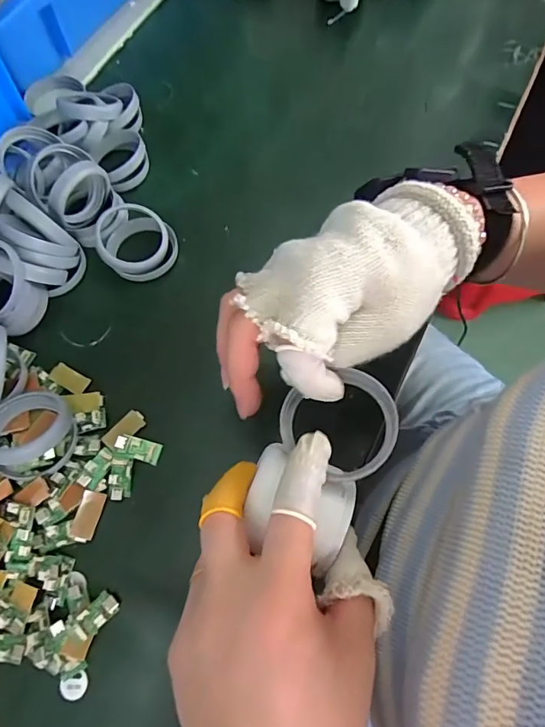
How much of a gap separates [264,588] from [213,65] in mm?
508

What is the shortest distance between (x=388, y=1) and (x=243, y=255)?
1.213ft

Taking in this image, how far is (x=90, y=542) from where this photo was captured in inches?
11.68

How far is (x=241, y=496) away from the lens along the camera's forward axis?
21.7cm

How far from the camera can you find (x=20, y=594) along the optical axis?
290 mm

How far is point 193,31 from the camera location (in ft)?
1.639

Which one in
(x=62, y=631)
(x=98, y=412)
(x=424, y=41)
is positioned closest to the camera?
(x=62, y=631)

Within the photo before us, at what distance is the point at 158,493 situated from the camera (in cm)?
31.7

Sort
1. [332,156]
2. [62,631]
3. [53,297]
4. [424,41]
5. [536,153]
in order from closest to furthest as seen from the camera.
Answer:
[62,631] < [53,297] < [332,156] < [424,41] < [536,153]

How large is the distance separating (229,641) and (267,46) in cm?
54.6

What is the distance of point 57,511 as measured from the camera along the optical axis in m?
0.303

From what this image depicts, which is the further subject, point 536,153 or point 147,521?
point 536,153

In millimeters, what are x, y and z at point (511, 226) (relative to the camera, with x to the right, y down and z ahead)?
(133, -76, 250)

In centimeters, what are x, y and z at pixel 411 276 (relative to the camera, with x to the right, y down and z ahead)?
(6.7, -4.2, 21.6)

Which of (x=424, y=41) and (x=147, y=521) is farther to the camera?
(x=424, y=41)

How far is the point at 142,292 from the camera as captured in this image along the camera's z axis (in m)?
0.380

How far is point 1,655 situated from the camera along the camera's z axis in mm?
278

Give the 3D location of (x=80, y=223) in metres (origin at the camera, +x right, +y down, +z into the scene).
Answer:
(-0.165, -0.120, 0.381)

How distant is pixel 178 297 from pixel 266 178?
0.144 metres

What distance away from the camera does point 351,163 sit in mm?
424

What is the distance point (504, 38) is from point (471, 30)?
0.039 meters

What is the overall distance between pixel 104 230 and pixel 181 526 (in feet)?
0.832
